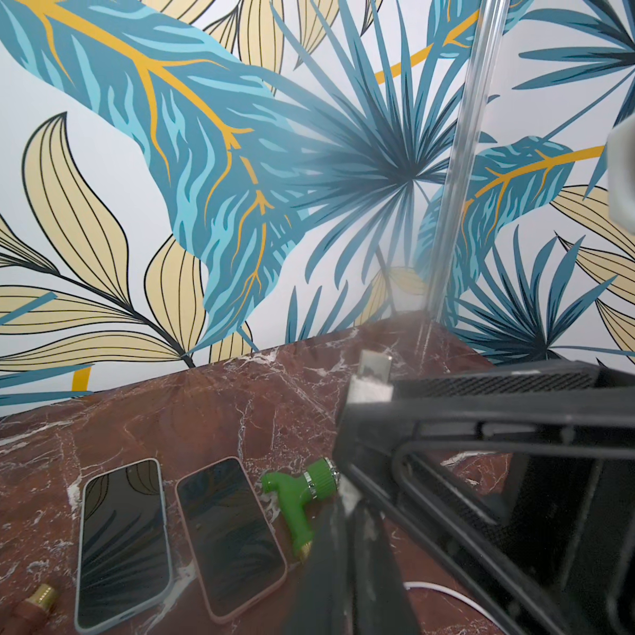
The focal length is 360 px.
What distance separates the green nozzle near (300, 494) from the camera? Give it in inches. 15.3 in
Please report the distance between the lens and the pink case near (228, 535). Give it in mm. 360 mm
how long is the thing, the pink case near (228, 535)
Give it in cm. 14.7 cm
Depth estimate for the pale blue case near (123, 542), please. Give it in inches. 13.6 in
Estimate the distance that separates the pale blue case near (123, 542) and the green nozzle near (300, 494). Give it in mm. 175 mm
